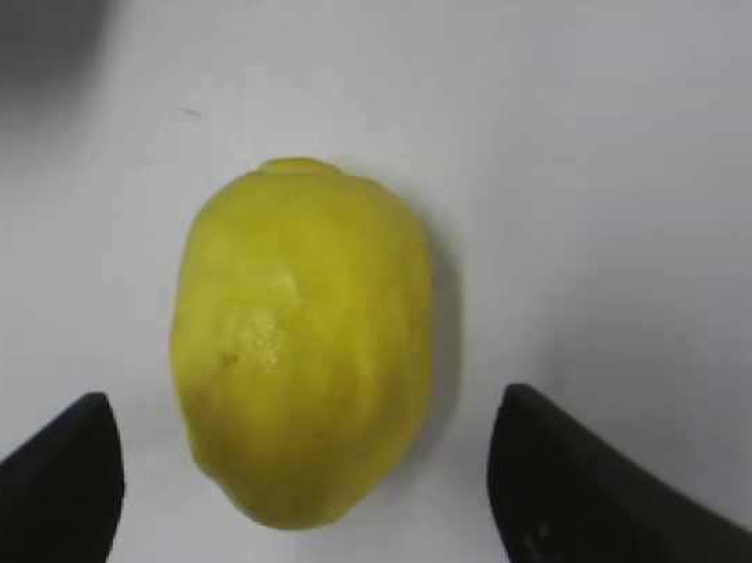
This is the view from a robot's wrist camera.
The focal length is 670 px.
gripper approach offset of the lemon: 2 centimeters
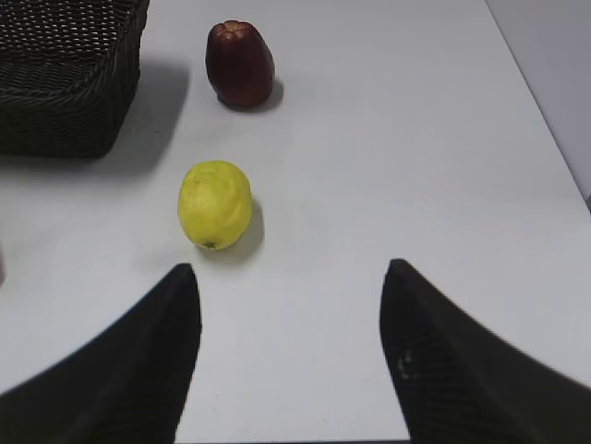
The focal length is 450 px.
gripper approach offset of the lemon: 21 centimeters
